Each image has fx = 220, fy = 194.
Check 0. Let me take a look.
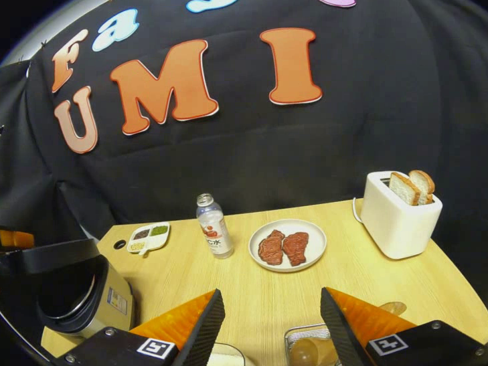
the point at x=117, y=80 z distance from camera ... 57 cm.
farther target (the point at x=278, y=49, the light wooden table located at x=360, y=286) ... The point at x=278, y=49.
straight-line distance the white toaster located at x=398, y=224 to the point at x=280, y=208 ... 44 cm.
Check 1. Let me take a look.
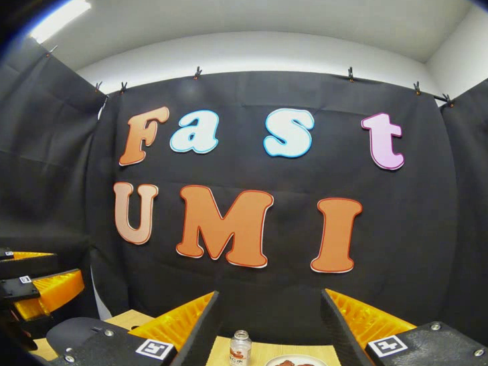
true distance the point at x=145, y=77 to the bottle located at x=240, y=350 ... 172 cm.
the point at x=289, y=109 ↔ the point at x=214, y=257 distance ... 73 cm.
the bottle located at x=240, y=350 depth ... 41 cm.
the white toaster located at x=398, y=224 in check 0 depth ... 34 cm.
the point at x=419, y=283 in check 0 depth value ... 29 cm.
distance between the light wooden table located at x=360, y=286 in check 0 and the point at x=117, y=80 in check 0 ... 96 cm.
